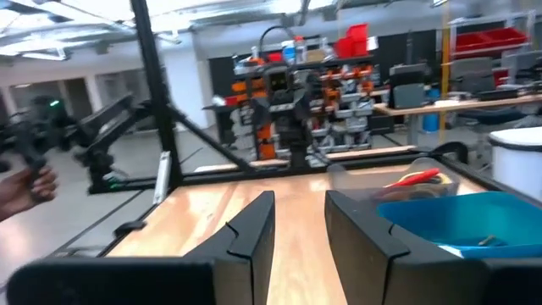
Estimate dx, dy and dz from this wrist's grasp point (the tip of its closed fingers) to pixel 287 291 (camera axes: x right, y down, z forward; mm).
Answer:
(9, 156, 237)

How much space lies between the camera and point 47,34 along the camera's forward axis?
449.9 centimetres

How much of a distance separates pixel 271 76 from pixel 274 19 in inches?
188.35

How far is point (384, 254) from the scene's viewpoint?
6.0 centimetres

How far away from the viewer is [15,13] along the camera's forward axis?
4.098 meters

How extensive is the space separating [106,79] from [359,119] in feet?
14.971

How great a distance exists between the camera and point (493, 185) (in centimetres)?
51.8

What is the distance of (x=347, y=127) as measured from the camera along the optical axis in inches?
90.94

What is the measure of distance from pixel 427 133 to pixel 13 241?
16.350ft

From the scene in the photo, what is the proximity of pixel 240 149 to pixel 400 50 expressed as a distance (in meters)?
3.159

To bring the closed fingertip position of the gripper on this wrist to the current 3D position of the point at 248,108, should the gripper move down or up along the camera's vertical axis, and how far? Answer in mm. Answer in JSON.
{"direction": "up", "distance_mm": 118}

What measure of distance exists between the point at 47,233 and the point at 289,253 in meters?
3.098

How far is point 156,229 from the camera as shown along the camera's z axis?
0.560 meters

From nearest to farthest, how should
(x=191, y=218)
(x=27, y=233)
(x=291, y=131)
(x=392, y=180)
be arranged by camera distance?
1. (x=392, y=180)
2. (x=191, y=218)
3. (x=291, y=131)
4. (x=27, y=233)

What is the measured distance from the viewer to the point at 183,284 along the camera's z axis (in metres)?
0.036

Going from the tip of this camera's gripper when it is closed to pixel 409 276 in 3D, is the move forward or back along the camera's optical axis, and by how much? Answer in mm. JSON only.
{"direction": "back", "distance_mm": 58}

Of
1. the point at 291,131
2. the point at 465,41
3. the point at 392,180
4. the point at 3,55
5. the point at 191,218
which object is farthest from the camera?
the point at 3,55

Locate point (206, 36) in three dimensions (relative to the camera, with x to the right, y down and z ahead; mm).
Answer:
(-1173, -2108, 4868)

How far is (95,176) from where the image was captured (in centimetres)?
80.3

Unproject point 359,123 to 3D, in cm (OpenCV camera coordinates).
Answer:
(72.6, -25.8, 227.5)

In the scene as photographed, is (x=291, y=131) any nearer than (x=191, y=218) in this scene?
No

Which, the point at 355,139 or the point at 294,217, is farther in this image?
the point at 355,139

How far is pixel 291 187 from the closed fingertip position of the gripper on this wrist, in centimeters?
57.9

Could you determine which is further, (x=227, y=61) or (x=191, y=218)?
(x=227, y=61)

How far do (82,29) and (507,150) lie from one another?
583.7cm

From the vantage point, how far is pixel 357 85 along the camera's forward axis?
223.1 centimetres

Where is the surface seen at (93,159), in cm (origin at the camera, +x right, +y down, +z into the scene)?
(-50.9, 1.5, 77.6)
